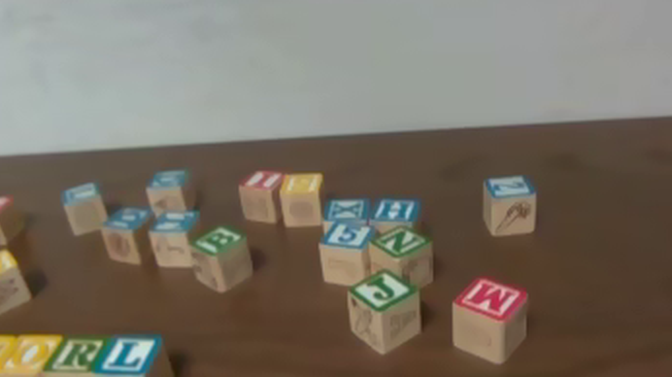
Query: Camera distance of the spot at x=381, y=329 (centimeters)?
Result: Somewhere near 34.2 cm.
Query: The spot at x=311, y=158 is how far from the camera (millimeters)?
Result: Roughly 591 mm from the viewpoint.
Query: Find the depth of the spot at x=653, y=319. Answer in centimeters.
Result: That's 35.4 cm.
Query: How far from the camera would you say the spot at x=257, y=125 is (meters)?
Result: About 0.641 m.
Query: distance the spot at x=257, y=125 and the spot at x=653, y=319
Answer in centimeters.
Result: Roughly 40.8 cm in a straight line.
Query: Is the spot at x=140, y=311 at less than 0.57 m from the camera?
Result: Yes.
